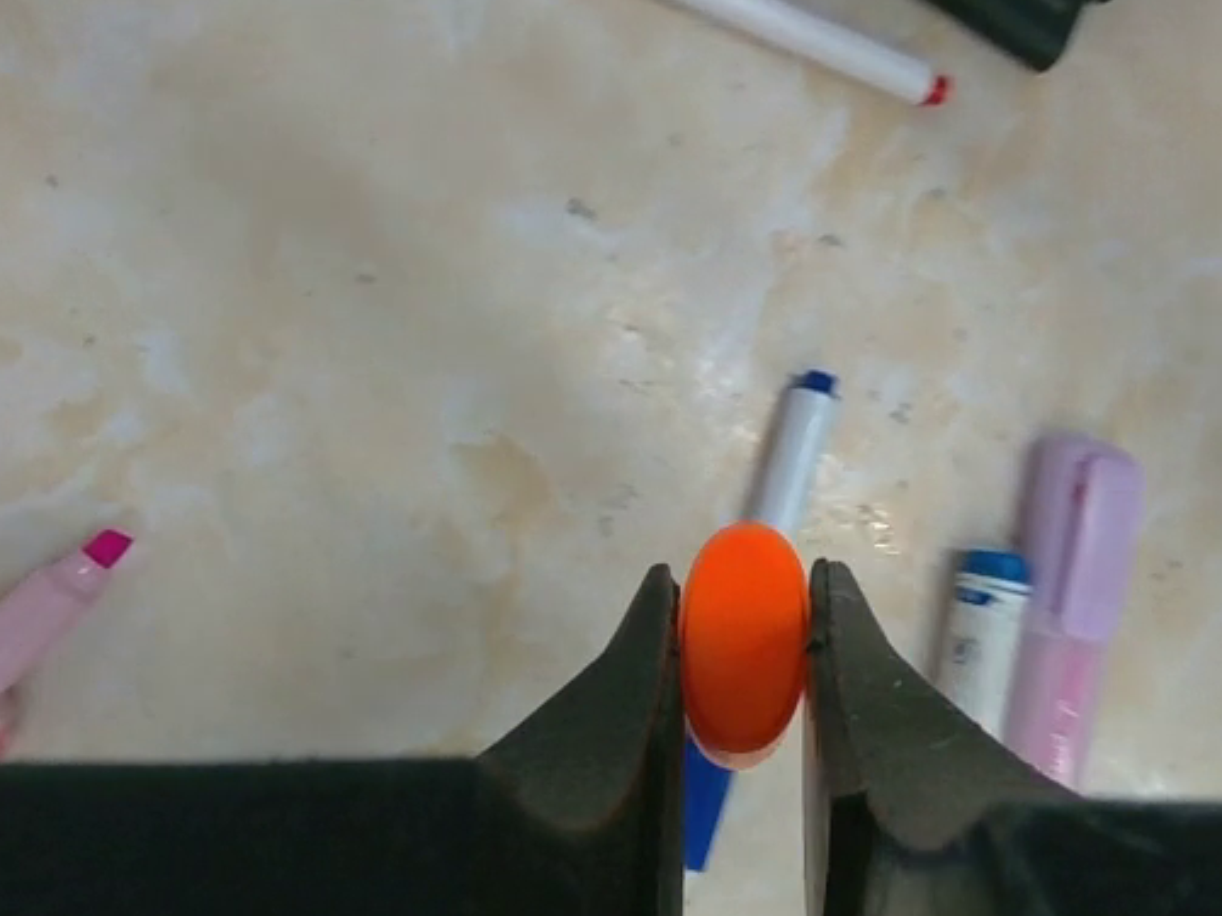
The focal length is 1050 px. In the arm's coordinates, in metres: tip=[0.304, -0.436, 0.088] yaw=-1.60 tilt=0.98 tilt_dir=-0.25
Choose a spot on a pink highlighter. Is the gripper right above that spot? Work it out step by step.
Pink highlighter: pixel (1084, 494)
Going straight down, the gripper lands at: (645, 570)
Error right in the picture ≈ 0.096 m
Error up in the picture ≈ 0.017 m
Picture right, in the arm's axes = (cos(yaw), sin(yaw)) = (cos(-1.60), sin(-1.60)) = (-0.029, -1.000)
Picture up, in the arm's axes = (-sin(yaw), cos(yaw)) = (1.000, -0.029)
Move = error right × picture right + error up × picture up = 0.096 × (-0.029, -1.000) + 0.017 × (1.000, -0.029) = (0.014, -0.096) m
New position = tip + move = (0.304, -0.436) + (0.014, -0.096) = (0.318, -0.532) m
Length of the move = √(0.014² + (-0.096)²) = 0.097 m
Lined up (within 0.02 m)? 0.097 ≥ 0.02, so no
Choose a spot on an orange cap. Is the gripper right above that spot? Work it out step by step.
Orange cap: pixel (749, 591)
Going straight down, the gripper lands at: (645, 570)
Error right in the picture ≈ -0.010 m (as if seen from straight overhead; perspective puts the point's pixel right of the landing spot)
Error up in the picture ≈ 0.001 m
Picture right, in the arm's axes = (cos(yaw), sin(yaw)) = (cos(-1.60), sin(-1.60)) = (-0.029, -1.000)
Picture up, in the arm's axes = (-sin(yaw), cos(yaw)) = (1.000, -0.029)
Move = error right × picture right + error up × picture up = -0.010 × (-0.029, -1.000) + 0.001 × (1.000, -0.029) = (0.001, 0.010) m
New position = tip + move = (0.304, -0.436) + (0.001, 0.010) = (0.305, -0.426) m
Length of the move = √(0.001² + 0.010²) = 0.010 m
Lined up (within 0.02 m)? 0.010 < 0.02, so yes
